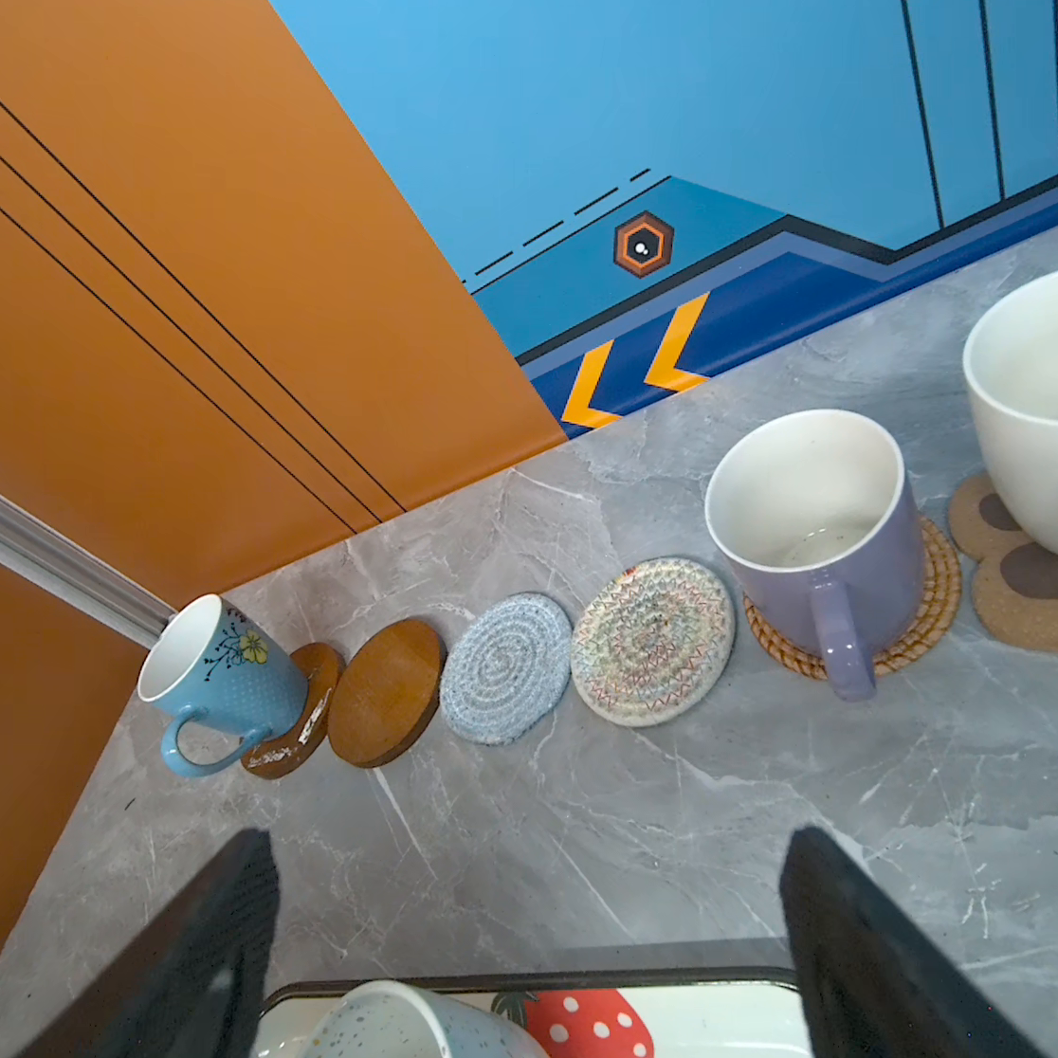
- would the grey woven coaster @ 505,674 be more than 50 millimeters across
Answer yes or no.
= Yes
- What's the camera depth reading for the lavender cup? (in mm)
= 336
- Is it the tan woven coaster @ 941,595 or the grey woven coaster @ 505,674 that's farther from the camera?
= grey woven coaster
